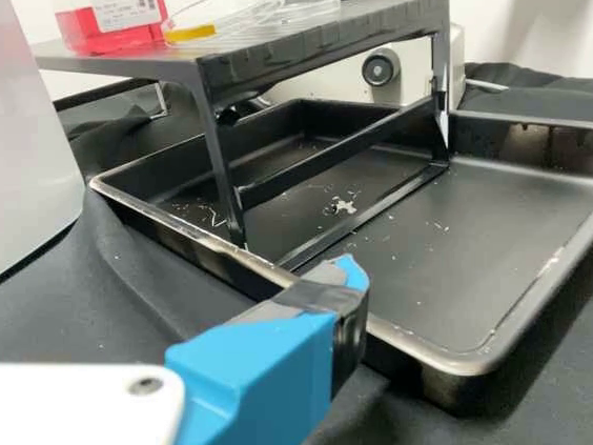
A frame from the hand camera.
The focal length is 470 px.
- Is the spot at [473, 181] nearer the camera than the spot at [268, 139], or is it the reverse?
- the spot at [473, 181]
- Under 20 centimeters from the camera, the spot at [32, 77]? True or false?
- false
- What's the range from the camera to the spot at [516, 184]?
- 37.6 centimeters
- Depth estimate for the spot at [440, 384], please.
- 19.3 centimeters
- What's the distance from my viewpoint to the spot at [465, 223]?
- 33.8 centimeters
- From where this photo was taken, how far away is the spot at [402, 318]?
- 26.6 centimeters
